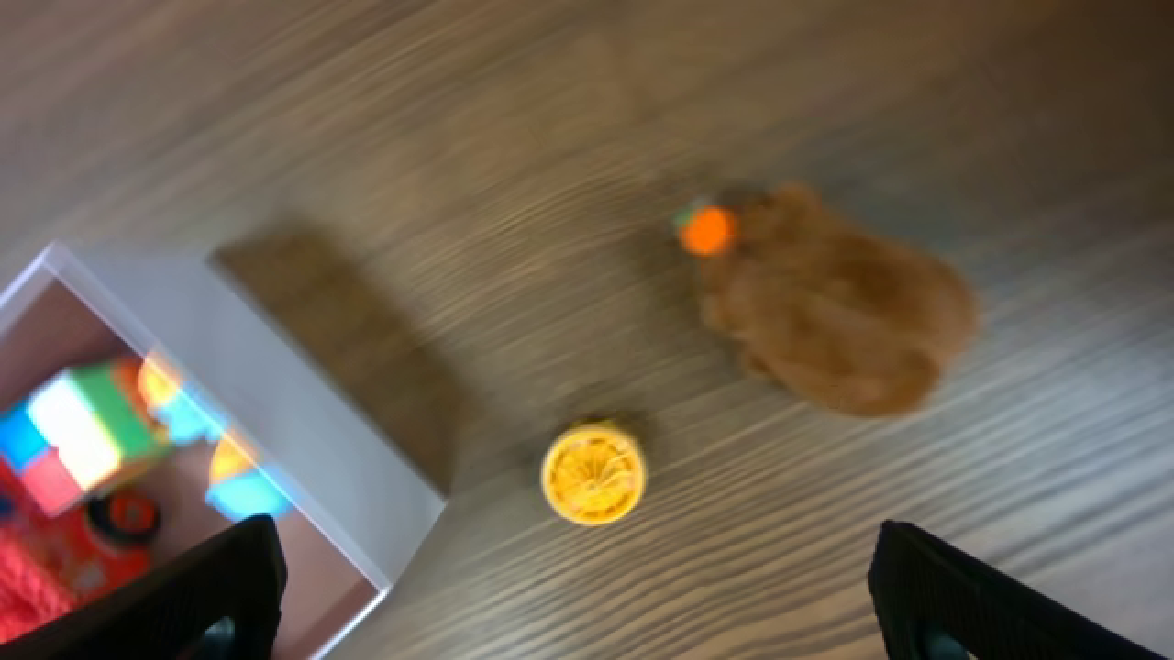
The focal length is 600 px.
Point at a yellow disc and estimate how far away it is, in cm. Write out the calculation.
Location: (593, 466)
Edge pixels: (544, 484), (644, 464)
Apparent size = √((644 - 544)² + (484 - 464)²) = 102 px
Actual size ≈ 5.2 cm
Depth = focal length × actual size / apparent size = 600 × 5.2 / 102 = 30.6 cm
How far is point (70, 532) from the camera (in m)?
0.304
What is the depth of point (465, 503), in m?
0.331
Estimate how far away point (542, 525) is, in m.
0.330
